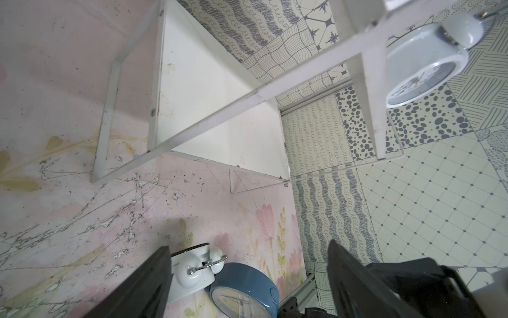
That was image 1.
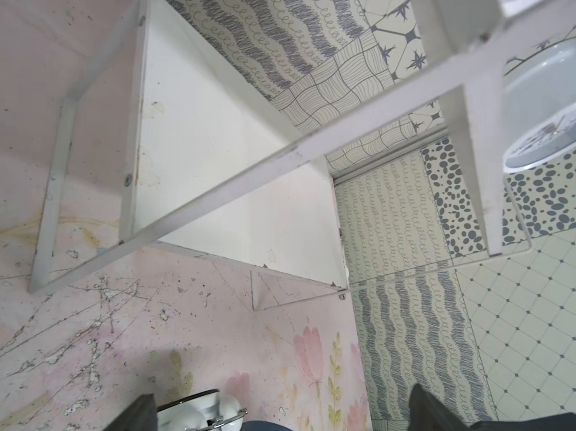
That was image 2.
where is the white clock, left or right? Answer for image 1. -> right
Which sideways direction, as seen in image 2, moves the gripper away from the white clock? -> left
